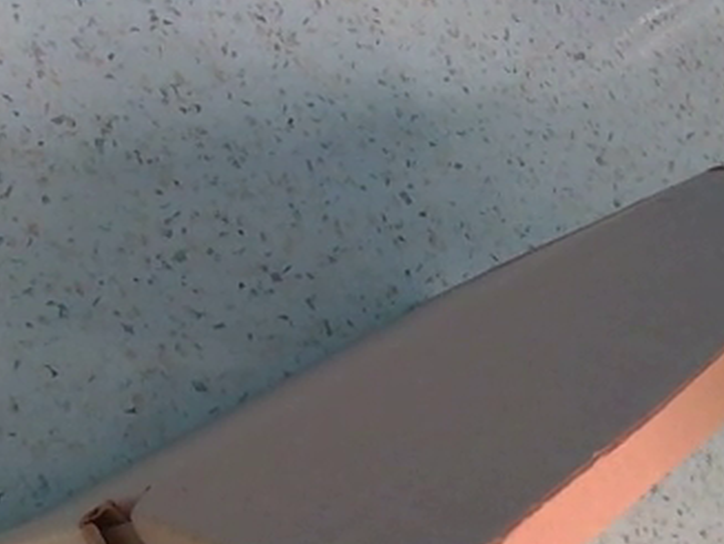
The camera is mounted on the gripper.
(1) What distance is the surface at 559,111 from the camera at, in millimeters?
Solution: The depth is 340 mm.
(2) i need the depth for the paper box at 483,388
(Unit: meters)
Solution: About 0.119 m from the camera.
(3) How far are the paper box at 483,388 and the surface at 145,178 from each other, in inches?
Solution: The distance is about 5.4 in.
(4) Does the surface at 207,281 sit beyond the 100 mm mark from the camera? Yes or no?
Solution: yes
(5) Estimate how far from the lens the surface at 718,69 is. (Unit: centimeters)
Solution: The depth is 41.7 cm.
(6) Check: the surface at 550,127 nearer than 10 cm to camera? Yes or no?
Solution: no
